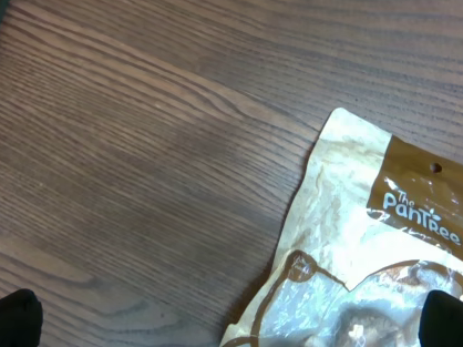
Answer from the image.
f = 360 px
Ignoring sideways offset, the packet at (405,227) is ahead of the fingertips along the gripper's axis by 115 millimeters.
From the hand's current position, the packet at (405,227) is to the right.
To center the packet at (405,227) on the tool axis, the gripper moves 111 millimeters right and 48 millimeters down.
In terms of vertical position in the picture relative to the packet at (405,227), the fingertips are further down.
